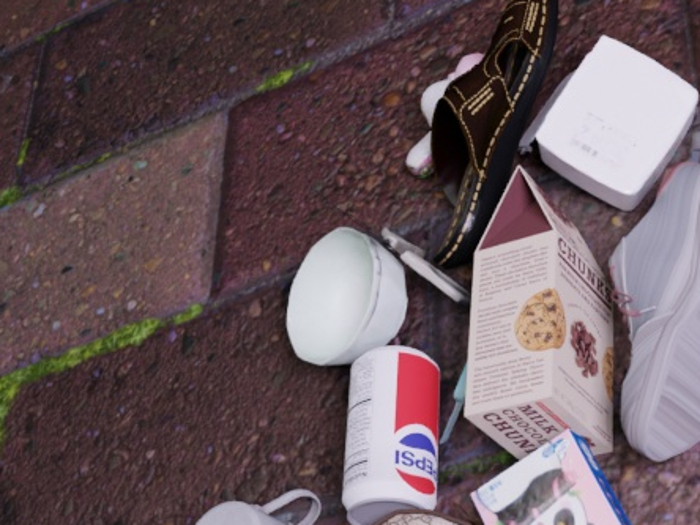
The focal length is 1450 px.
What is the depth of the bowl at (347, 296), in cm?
119.6
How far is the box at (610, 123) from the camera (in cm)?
117.7
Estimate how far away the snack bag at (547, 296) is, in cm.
108.0
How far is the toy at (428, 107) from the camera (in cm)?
127.4
